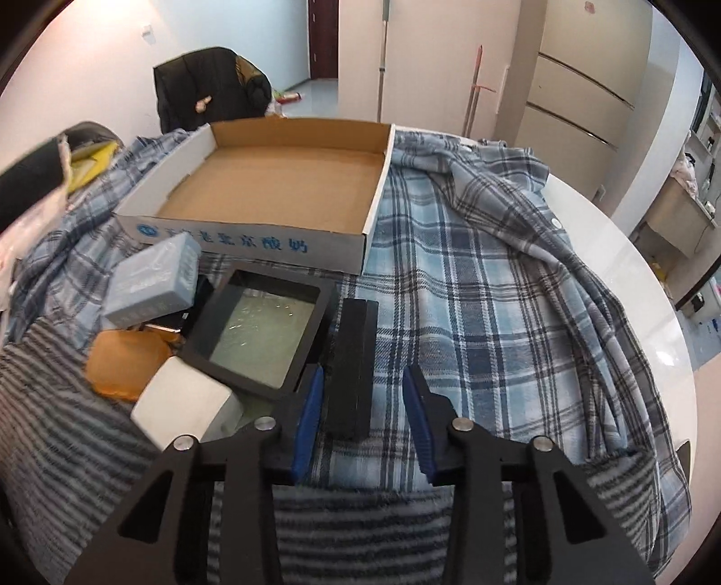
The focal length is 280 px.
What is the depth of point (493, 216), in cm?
20.8
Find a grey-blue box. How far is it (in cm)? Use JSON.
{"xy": [153, 279], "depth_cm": 12.2}
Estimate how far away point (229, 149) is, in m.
0.292
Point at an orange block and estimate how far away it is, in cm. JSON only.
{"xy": [124, 360], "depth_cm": 11.4}
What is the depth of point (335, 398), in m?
0.111
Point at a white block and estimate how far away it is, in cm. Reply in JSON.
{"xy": [180, 405], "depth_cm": 10.5}
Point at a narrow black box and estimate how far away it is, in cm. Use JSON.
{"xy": [352, 360], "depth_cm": 12.1}
